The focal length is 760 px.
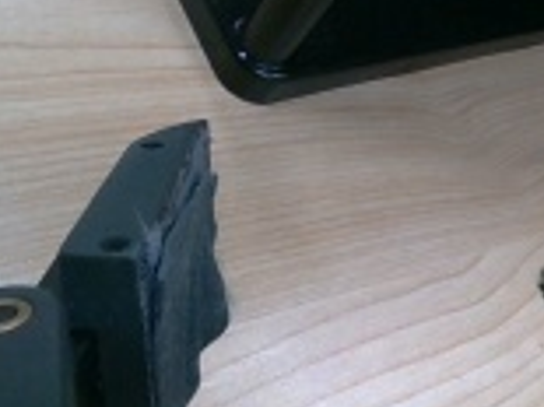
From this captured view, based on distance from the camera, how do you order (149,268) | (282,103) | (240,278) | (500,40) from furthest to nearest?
(500,40)
(282,103)
(240,278)
(149,268)

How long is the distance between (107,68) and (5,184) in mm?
44

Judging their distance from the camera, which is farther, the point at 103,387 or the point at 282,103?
the point at 282,103

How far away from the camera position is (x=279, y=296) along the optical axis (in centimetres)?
19.5

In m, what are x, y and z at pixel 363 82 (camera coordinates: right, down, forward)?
(0.030, -0.039, 0.243)

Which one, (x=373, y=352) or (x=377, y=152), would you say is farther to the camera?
(x=377, y=152)

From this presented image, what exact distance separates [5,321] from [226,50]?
0.153m

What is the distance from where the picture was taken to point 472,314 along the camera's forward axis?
0.720 feet

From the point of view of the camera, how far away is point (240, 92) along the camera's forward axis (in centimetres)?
21.7

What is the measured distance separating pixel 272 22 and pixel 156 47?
3.6cm

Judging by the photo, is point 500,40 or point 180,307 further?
point 500,40

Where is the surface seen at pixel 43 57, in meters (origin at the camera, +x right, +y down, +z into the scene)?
(-0.058, -0.038, 0.197)

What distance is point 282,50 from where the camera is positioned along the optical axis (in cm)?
20.8

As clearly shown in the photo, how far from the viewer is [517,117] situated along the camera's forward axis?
26.8cm

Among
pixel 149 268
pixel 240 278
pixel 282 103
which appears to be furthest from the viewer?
pixel 282 103

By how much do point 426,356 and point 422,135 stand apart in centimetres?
7.4

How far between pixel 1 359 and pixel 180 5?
0.576 ft

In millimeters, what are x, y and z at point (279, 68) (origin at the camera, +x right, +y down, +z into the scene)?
(2, -38, 214)

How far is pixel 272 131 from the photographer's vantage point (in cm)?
21.8

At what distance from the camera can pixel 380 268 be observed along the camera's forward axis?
21.3 centimetres

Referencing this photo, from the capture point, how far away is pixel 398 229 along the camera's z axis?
222 mm

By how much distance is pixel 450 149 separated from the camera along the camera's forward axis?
246 mm

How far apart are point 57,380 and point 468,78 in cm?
22.9
